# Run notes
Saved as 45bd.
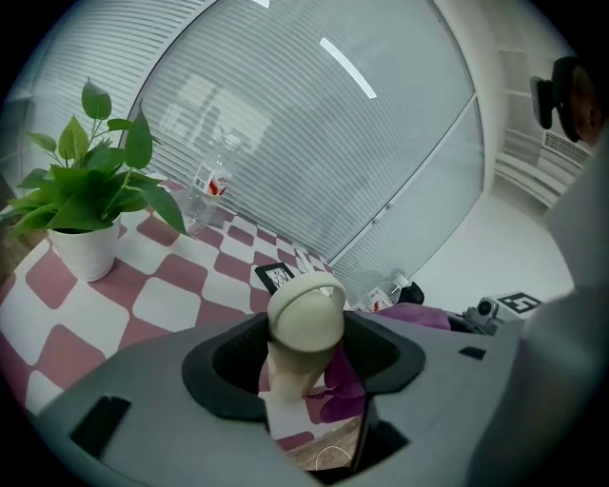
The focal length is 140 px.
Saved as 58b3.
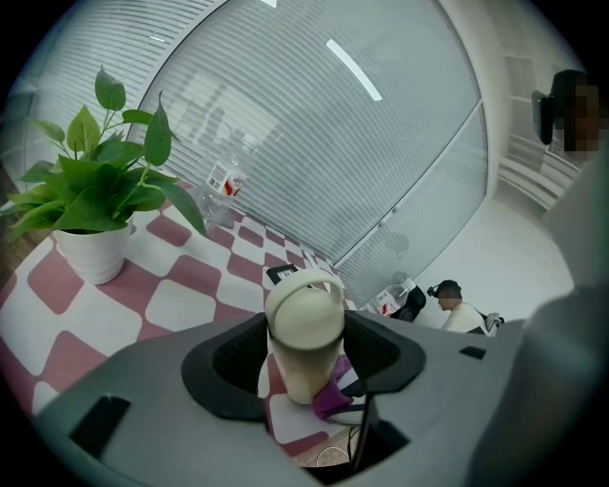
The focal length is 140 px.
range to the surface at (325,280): 89 millimetres
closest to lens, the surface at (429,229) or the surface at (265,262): the surface at (265,262)
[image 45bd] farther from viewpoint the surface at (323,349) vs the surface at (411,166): the surface at (411,166)
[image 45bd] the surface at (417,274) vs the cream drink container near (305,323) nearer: the cream drink container near (305,323)
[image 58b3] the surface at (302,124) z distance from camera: 397 millimetres
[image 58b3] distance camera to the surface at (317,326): 82 millimetres
